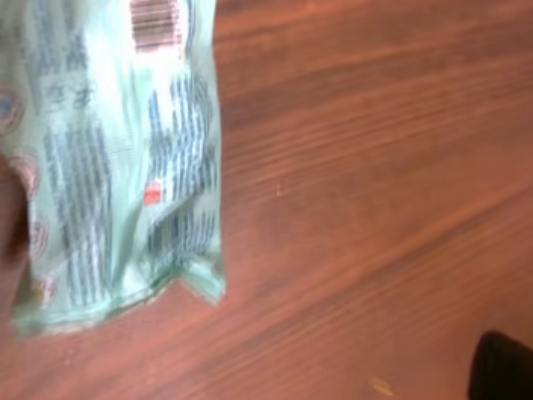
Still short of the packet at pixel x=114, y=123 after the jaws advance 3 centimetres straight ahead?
Yes

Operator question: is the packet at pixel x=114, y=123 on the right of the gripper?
No

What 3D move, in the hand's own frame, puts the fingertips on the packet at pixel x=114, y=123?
Left 2.6 centimetres; up 2.6 centimetres; forward 6.4 centimetres

